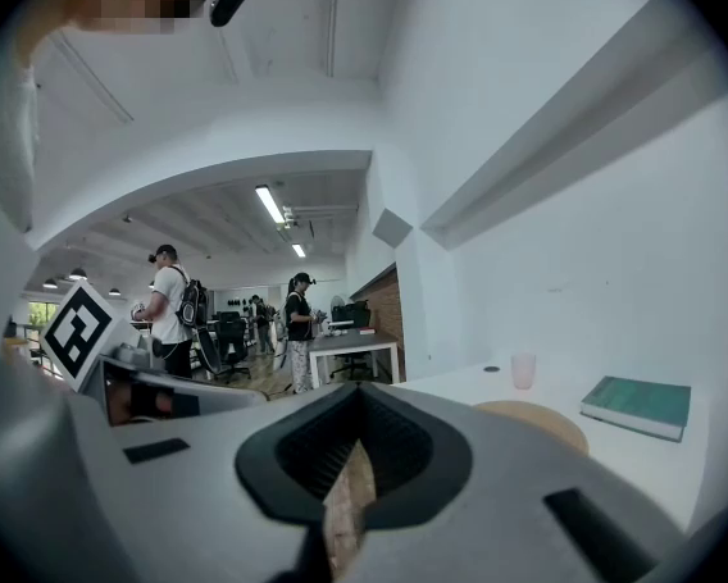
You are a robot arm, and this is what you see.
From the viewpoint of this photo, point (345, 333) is 2321 mm away.
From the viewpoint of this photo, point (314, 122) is 1119 mm away.
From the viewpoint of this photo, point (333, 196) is 3391 mm away.
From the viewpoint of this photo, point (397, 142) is 1098 mm away.
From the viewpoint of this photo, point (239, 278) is 4397 mm away.
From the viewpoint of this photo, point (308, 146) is 1103 mm away.
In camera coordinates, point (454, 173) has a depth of 654 mm.
